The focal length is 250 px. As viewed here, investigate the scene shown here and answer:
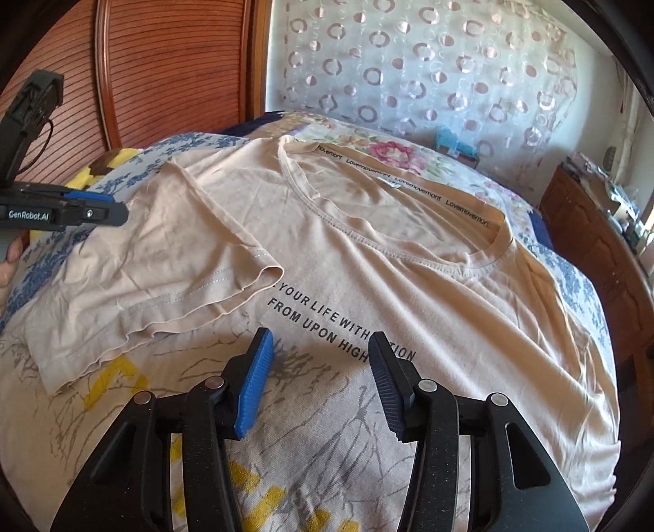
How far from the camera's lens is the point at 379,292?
0.489 ft

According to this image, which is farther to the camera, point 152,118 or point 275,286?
point 152,118

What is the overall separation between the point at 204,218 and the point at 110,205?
85 mm

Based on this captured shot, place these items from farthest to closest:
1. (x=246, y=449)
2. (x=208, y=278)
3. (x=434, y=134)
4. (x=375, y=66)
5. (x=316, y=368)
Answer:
(x=434, y=134) > (x=375, y=66) > (x=208, y=278) > (x=316, y=368) > (x=246, y=449)

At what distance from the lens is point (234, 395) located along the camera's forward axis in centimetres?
7.2

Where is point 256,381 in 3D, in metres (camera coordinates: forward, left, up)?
(0.087, 0.024, -0.042)

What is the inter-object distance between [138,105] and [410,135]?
5.766 feet

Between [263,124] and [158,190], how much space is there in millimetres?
938

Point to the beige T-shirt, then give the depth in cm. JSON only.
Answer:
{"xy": [408, 286], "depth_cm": 15.3}

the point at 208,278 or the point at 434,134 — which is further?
the point at 434,134

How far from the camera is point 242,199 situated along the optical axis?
19.9cm

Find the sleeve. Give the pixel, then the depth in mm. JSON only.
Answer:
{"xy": [171, 262], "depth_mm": 149}

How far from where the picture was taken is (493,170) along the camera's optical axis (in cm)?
147.6

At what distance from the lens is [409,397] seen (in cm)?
7.0

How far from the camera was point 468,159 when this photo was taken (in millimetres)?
1371

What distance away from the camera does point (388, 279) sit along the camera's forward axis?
156 mm

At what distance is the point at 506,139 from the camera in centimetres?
126.8

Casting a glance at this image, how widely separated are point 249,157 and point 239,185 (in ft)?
0.17

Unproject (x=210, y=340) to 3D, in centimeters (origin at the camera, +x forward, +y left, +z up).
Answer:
(12.0, 5.8, -3.6)
